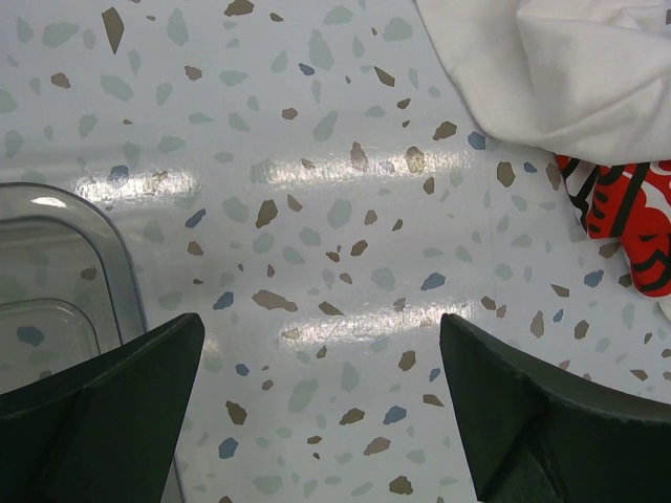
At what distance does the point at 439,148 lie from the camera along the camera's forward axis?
29.3 centimetres

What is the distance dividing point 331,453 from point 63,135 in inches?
10.93

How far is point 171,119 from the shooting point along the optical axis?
0.856 ft

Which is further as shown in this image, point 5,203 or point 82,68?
point 82,68

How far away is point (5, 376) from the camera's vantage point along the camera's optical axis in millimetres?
255

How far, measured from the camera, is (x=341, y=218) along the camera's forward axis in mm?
284

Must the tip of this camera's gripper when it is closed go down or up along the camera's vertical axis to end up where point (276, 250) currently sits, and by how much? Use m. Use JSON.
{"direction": "up", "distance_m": 0.027}

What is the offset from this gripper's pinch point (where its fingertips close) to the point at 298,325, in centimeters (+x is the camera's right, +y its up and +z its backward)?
(-2.2, -2.5, -13.6)

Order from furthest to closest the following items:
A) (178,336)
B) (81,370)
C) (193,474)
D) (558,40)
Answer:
(193,474), (558,40), (178,336), (81,370)

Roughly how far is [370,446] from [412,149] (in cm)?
21.9

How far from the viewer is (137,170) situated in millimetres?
260

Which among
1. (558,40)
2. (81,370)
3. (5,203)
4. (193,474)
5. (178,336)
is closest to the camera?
(81,370)

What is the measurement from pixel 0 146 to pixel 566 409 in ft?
1.039

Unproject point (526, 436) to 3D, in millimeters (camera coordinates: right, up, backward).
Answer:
(37, -36, -81)

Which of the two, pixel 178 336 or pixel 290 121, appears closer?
pixel 178 336

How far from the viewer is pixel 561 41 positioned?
0.249 metres

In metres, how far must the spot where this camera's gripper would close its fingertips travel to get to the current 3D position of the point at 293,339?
0.143

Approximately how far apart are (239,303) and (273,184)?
83 mm

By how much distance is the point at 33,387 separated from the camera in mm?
83

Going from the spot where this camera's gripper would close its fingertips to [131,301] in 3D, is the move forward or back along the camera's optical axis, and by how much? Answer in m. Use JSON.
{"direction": "forward", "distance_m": 0.033}

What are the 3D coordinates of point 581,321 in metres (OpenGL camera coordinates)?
(0.191, -0.053, -0.323)

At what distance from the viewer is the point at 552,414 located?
7.2cm

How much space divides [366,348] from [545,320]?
0.144 m

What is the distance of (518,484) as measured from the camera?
85 mm

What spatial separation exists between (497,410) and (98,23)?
30.2 cm

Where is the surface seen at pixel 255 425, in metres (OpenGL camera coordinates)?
(-0.061, -0.120, -0.285)

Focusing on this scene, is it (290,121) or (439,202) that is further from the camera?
(439,202)
